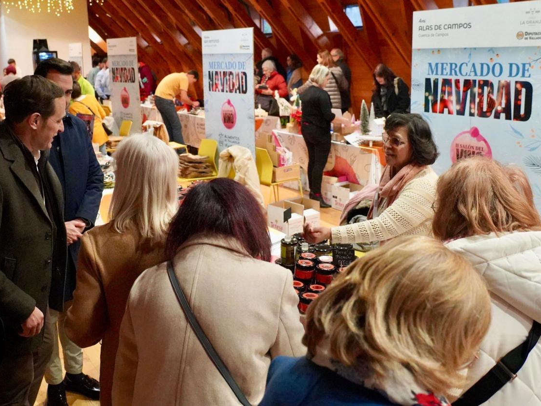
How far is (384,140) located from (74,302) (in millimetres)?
1668

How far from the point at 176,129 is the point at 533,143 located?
6367 millimetres

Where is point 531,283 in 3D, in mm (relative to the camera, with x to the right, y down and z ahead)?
(671, 206, 1431)

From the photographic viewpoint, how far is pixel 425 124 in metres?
2.64

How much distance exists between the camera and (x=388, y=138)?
106 inches

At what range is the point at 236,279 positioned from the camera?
134cm

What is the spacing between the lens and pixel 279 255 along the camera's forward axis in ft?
8.95

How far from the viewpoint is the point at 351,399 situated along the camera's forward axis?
88 cm

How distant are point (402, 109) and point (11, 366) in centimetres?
580

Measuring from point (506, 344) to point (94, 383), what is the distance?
7.36 feet

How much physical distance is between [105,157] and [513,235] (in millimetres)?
4510

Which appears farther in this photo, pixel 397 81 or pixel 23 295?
pixel 397 81

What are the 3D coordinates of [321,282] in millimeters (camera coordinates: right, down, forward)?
(205, 321, 2239)

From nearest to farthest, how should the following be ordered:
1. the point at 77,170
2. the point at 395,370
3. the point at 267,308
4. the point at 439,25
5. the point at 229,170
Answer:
1. the point at 395,370
2. the point at 267,308
3. the point at 77,170
4. the point at 439,25
5. the point at 229,170

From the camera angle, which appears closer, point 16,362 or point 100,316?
point 100,316

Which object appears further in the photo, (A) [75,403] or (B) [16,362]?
(A) [75,403]

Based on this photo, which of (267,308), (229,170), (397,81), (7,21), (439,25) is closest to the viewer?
(267,308)

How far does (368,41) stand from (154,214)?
815 cm

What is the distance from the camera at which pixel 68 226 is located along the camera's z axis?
2.58m

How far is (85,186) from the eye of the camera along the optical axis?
9.11 ft

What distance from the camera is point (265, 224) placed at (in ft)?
4.90

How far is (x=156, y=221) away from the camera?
172 centimetres

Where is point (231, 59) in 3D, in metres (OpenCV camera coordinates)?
(-0.36, -1.33, 5.15)
